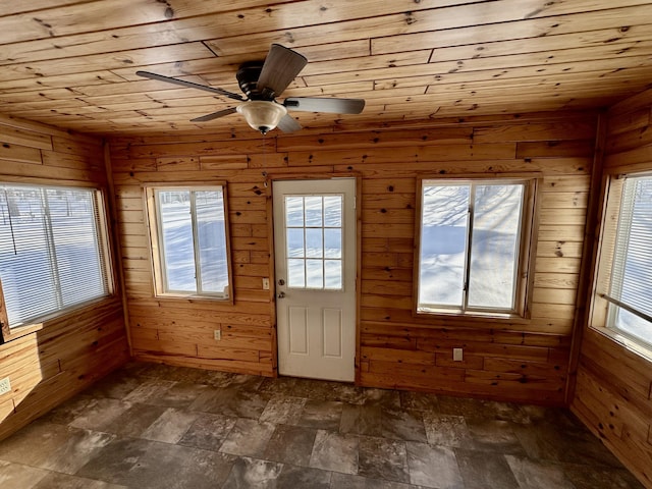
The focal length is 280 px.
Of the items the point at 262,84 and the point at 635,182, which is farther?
the point at 635,182

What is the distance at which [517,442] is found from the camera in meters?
2.10

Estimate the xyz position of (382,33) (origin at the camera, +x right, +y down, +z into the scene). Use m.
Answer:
(0.24, -0.89, 1.20)

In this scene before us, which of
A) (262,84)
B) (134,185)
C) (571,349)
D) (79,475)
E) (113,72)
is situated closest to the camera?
(262,84)

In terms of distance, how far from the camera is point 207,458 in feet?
6.50

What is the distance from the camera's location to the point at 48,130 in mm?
2465

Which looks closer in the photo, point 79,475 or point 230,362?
point 79,475

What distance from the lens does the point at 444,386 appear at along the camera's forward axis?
264cm

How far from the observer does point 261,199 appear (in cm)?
277

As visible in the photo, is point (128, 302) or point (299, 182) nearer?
point (299, 182)

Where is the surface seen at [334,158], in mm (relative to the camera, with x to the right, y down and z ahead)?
(79, -787, 2602)

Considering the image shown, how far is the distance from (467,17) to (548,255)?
2.03 metres

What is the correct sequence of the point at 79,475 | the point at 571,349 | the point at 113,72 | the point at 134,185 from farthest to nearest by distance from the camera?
the point at 134,185 > the point at 571,349 > the point at 79,475 > the point at 113,72

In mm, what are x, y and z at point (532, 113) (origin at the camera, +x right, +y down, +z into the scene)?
(1636, -1038, 2258)

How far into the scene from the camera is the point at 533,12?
3.55 feet

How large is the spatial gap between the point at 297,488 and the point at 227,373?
1.56 metres

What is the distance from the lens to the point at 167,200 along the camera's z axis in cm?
305

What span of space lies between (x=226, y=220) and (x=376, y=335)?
1842 millimetres

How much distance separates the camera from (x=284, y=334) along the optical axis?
115 inches

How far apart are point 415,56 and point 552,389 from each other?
9.43 feet

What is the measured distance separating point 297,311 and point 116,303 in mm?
2027

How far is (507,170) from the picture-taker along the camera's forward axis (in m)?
2.34

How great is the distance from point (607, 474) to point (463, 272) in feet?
5.08
